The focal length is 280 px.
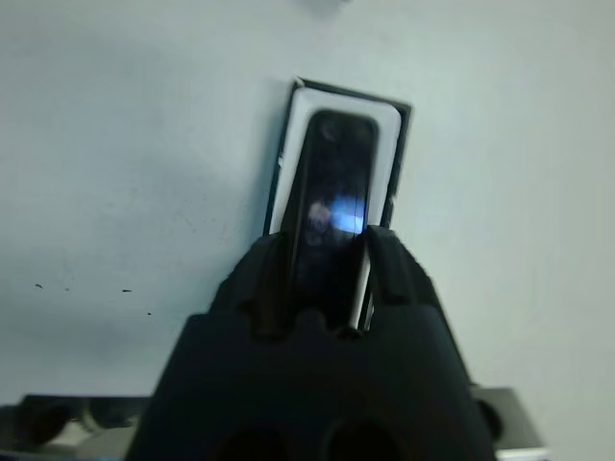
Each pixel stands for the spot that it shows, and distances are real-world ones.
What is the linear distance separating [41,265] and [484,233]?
209 millimetres

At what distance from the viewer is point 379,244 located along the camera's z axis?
0.10m

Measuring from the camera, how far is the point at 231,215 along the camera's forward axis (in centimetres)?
13.0

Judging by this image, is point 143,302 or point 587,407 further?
point 587,407

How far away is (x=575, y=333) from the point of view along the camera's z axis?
0.17 m

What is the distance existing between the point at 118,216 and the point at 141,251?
1.7 centimetres

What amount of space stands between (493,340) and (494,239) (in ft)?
0.19

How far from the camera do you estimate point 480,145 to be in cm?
14.0

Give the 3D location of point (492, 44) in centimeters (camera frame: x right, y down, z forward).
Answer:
(8.3, -9.6, 13.3)

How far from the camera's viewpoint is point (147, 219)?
12.5 cm

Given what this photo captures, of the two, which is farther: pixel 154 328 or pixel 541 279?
pixel 541 279

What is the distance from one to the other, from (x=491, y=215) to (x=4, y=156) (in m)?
0.22

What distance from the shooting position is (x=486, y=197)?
145 millimetres

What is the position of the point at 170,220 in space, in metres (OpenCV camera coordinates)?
(-0.065, -0.012, 0.127)

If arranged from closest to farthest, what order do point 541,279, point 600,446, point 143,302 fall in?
point 143,302, point 541,279, point 600,446

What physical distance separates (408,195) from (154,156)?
11.7 cm

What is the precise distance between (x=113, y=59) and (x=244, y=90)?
2.10 inches

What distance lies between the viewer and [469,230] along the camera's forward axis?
14.6cm

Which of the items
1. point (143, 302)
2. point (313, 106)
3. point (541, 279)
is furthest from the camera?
point (541, 279)

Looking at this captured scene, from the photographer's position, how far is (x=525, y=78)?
0.14 meters

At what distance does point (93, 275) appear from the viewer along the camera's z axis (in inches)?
4.95

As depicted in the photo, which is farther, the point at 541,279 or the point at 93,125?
the point at 541,279

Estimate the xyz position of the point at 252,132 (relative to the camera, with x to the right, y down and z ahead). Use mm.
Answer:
(-29, -50, 126)
